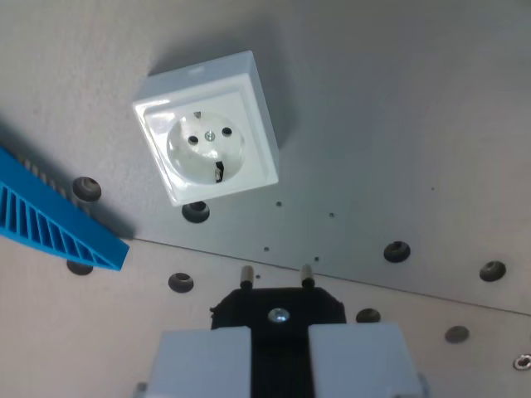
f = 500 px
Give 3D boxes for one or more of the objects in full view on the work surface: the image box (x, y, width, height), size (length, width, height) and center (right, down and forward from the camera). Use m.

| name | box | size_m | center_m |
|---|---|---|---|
| white power socket | [134, 51, 145, 155] | [0.062, 0.061, 0.052] | [-0.028, -0.041, 0.276] |

